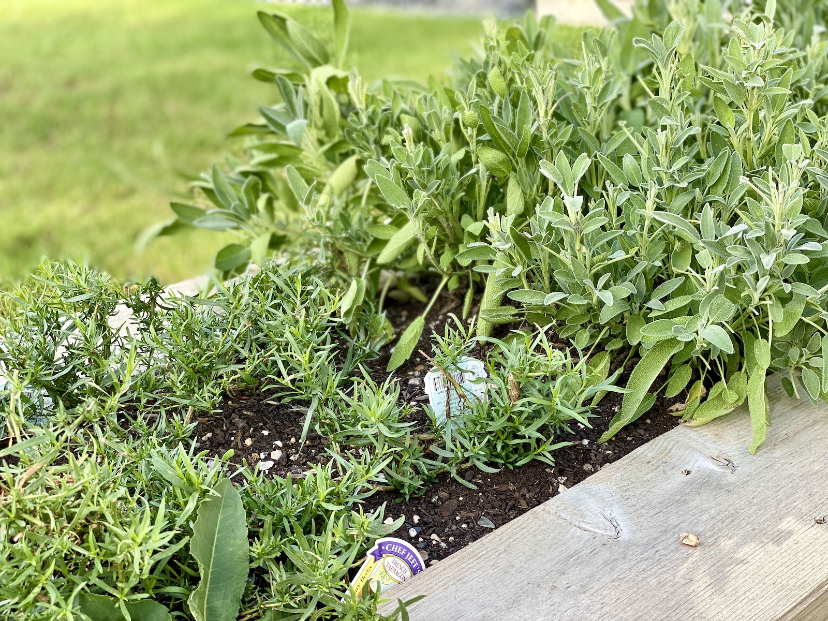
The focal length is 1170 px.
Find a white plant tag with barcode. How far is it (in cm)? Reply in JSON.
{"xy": [449, 391], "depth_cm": 84.9}
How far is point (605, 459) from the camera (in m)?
0.859
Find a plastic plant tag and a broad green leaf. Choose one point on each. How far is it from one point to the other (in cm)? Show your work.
Plastic plant tag: at (387, 565), depth ~ 76.3 cm
Broad green leaf: at (641, 383), depth ~ 86.5 cm
Offset in the image plane ~ 21.7 cm
Depth offset = 86.5 - 76.3 = 10.2 cm
Total distance = sqrt(offset in the image plane**2 + depth offset**2) = sqrt(21.7**2 + 10.2**2) = 24.0 cm
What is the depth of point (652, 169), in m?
0.881
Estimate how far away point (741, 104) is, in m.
0.913
